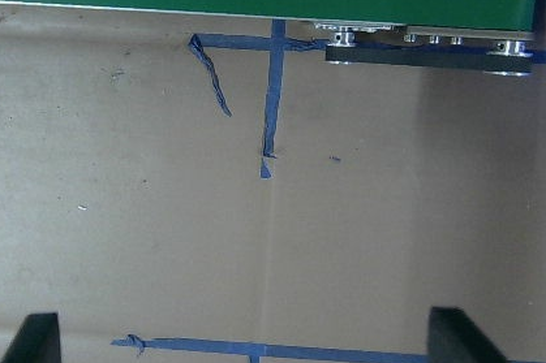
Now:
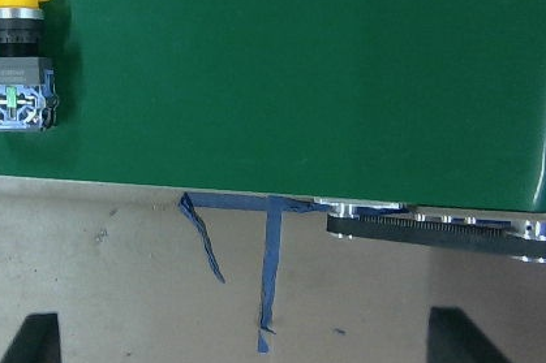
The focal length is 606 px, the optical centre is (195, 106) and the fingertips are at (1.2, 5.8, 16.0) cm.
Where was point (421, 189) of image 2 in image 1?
[411, 8]
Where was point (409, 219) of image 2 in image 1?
[401, 45]
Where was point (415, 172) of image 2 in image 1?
out of view
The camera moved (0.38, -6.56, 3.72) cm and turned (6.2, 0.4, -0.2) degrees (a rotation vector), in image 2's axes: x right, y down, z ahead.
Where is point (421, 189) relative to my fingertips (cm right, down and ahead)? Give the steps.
Same point in image 1: (411, 8)
Lens distortion: small
Without the rotation = (411, 8) rotated by (-6.2, -0.4, 0.2) degrees = (404, 75)
Parallax in y = 75 - 189 = -114 px
Pixels from centre = 75 - 106 = -31 px
Depth = (focal length · move down - pixels from centre · move ahead) / parallax = (606 · (-6.56) - (-31) · 3.72) / (-114) = (-3975.36 - (-115.32)) / (-114) = -3860.04 / (-114) = 33.9 cm
Right of the camera = (x - centre x) · depth / focal length = (421 - 195) · 33.9 / 606 = 12.6 cm
Down from the camera = (y - centre y) · depth / focal length = (189 - 106) · 33.9 / 606 = 4.6 cm
Offset = (right, down, depth) - fingertips = (12.6, 4.6, 33.9) - (1.2, 5.8, 16.0) = (11.4, -1.2, 17.9) cm
Between the fingers? no
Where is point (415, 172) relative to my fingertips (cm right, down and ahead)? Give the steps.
Same point in image 1: out of view, so can't triangulate
Estimated depth ≈ 34.3 cm
Right of the camera = (x - centre x) · depth / focal length = (415 - 195) · 34.3 / 606 = 12.5 cm
Down from the camera = (y - centre y) · depth / focal length = (172 - 106) · 34.3 / 606 = 3.7 cm
Offset = (right, down, depth) - fingertips = (12.5, 3.7, 34.3) - (1.2, 5.8, 16.0) = (11.3, -2.1, 18.3) cm
Between the fingers? no
